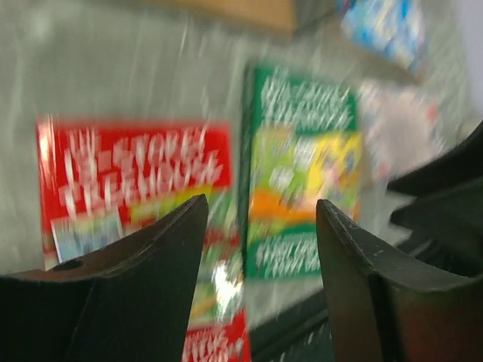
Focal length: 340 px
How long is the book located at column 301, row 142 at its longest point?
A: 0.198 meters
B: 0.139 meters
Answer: A
